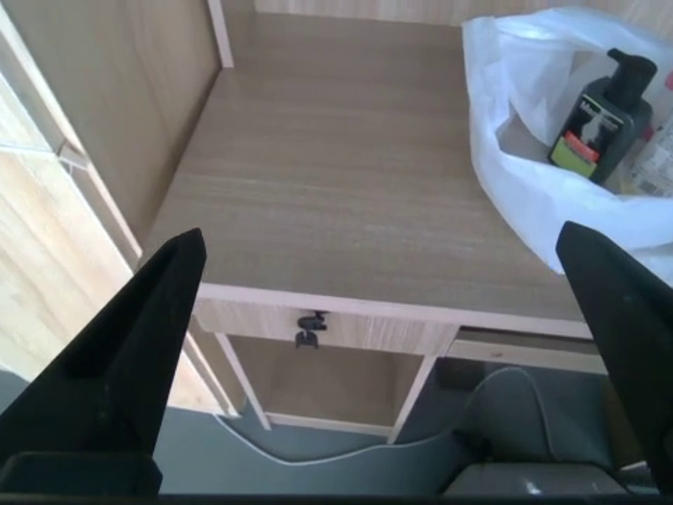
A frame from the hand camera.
the surface at (x=642, y=63) depth from viewpoint:
401 mm
the surface at (x=648, y=131) depth from viewpoint:
501 mm
the bag at (x=589, y=197) depth from viewpoint:
340 mm
